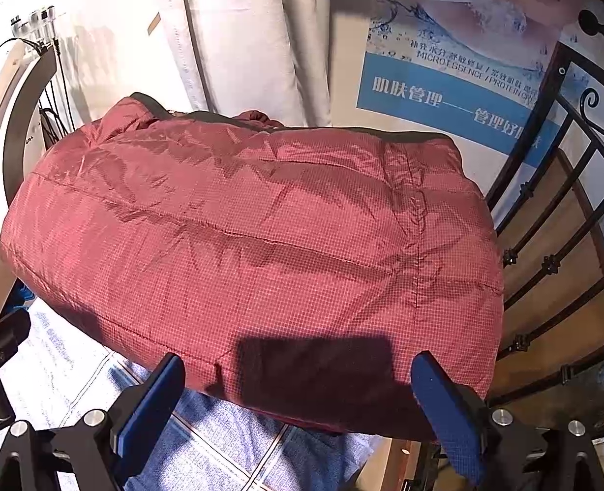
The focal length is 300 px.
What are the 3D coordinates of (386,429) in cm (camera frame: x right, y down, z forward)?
(4.5, 9.6, 13.5)

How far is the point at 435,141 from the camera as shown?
22.1cm

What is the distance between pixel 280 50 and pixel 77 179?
24.2 centimetres

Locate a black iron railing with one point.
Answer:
(558, 265)

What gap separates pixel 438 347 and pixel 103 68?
1.004m

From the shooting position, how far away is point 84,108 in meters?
0.779

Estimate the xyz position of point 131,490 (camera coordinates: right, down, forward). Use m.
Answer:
(-0.241, 0.335, 0.270)

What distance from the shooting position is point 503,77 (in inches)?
16.28

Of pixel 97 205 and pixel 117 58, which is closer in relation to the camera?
pixel 97 205

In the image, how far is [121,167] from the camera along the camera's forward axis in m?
0.200

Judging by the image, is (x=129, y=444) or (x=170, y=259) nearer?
(x=129, y=444)

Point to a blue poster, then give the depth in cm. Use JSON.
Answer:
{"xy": [445, 94], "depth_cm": 49.3}

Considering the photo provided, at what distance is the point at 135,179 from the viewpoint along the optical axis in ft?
0.623

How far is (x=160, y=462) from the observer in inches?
11.88

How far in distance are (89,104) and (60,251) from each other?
0.936 metres

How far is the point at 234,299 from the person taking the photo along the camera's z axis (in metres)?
0.145

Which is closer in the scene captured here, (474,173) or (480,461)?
(480,461)

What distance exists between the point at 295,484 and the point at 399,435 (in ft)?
0.840

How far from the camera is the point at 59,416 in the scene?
309 mm
